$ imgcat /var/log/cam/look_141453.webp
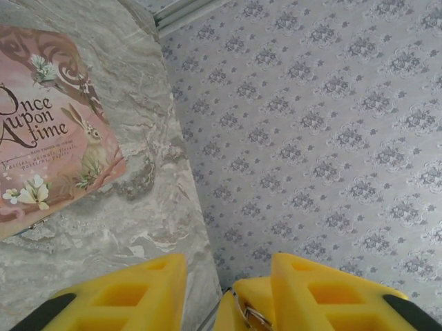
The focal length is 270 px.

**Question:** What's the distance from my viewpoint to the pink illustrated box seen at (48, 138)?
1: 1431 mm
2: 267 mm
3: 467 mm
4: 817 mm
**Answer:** 2

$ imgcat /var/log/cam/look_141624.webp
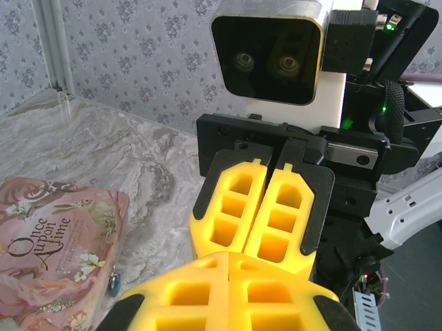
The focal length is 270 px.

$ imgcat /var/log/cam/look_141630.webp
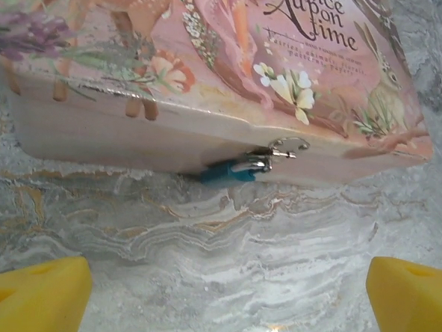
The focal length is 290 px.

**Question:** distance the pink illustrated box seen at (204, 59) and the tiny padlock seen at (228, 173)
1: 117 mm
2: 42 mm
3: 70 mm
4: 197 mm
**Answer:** 3

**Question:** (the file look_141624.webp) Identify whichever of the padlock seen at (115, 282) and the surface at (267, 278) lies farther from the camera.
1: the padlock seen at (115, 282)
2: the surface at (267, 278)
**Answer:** 1

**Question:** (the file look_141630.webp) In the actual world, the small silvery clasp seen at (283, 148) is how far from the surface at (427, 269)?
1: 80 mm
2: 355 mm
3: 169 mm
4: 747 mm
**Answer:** 1

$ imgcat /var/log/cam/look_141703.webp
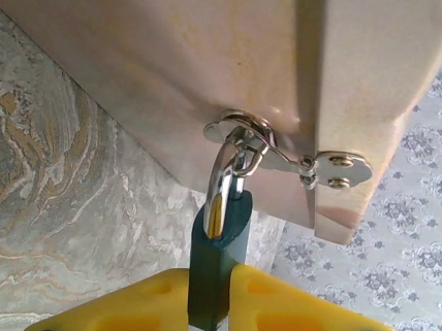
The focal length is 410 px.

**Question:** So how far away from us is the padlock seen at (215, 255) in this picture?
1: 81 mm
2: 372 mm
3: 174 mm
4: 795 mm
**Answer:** 1

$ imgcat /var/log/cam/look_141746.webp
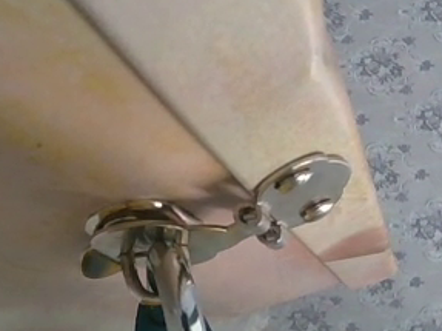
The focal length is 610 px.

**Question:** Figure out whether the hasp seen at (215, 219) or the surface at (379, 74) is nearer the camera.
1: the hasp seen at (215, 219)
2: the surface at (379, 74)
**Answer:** 1

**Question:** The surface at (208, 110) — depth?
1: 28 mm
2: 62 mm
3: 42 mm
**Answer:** 2

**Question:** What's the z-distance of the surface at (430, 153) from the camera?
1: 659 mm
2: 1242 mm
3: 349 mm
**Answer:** 1

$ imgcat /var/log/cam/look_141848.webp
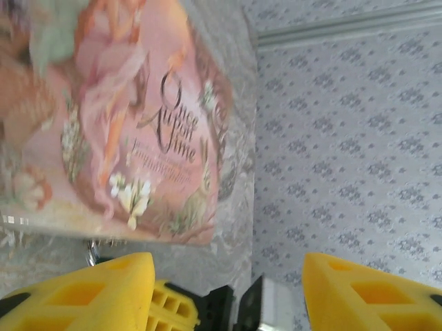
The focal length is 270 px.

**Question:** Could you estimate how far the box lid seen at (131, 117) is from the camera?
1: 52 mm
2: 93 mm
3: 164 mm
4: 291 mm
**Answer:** 3

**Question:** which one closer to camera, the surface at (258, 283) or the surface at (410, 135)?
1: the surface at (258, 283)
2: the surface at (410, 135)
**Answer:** 1

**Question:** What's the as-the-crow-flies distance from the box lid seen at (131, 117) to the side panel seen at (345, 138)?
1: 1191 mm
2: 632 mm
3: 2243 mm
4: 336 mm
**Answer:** 2

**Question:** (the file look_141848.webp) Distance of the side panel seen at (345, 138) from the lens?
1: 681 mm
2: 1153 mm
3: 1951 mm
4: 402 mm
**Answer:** 1

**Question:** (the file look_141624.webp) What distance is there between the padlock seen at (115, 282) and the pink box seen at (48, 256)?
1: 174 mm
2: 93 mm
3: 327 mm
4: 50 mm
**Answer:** 2

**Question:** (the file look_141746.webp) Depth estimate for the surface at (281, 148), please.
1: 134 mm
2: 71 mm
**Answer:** 2

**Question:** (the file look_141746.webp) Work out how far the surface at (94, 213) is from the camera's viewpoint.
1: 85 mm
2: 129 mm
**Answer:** 1

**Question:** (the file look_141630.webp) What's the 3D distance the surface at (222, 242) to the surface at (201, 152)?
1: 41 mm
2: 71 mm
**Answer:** 2

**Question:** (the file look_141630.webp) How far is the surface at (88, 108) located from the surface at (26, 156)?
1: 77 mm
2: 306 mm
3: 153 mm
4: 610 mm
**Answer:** 1

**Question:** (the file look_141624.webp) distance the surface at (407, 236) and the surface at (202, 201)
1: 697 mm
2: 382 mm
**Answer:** 2

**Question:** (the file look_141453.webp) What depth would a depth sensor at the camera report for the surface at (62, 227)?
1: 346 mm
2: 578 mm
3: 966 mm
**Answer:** 1

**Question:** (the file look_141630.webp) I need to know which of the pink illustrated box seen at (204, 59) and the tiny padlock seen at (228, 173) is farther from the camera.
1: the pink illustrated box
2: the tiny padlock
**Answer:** 2

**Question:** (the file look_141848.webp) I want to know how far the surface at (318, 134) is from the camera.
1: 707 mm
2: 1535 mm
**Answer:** 1

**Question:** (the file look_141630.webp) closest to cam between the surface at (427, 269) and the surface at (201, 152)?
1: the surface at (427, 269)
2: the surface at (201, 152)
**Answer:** 1

